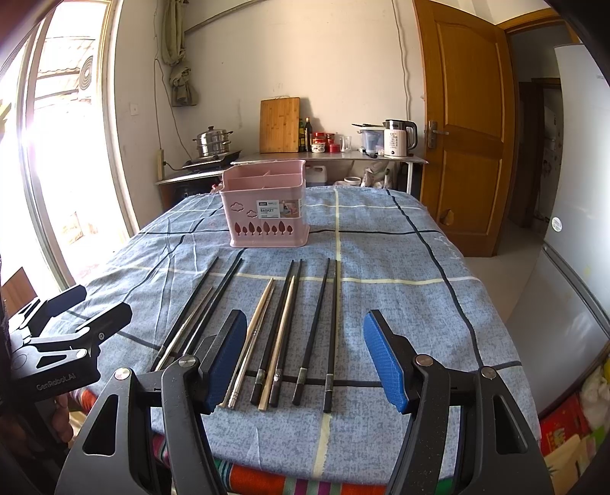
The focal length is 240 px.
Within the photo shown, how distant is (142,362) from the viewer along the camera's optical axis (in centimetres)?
20.6

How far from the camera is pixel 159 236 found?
50.9 centimetres

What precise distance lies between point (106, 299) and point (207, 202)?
472 mm

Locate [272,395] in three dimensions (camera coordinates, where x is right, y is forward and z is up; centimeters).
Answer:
(-2.8, 18.3, -12.6)

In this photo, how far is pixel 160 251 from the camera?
0.439 metres

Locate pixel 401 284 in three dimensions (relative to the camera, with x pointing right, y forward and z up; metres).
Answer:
(0.135, 0.302, -0.039)

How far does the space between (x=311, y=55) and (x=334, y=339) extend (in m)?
1.908

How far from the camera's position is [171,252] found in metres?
0.428

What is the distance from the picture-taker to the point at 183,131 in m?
1.601

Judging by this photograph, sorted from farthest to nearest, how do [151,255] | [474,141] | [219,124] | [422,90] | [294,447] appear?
1. [219,124]
2. [422,90]
3. [474,141]
4. [151,255]
5. [294,447]

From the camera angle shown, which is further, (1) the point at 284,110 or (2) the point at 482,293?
(1) the point at 284,110

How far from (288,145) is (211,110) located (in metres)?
0.763

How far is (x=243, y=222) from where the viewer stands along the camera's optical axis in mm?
412

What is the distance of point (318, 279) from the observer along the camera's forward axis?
1.078 feet

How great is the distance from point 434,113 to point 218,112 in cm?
162.1

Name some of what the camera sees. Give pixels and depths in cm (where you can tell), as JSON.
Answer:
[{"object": "window", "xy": [73, 160]}, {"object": "pink basket", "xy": [267, 213], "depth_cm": 39.6}, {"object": "bench", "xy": [400, 267], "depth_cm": 33.8}]

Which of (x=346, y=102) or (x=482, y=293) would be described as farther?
(x=346, y=102)

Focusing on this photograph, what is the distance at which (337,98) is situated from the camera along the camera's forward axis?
56.94 inches
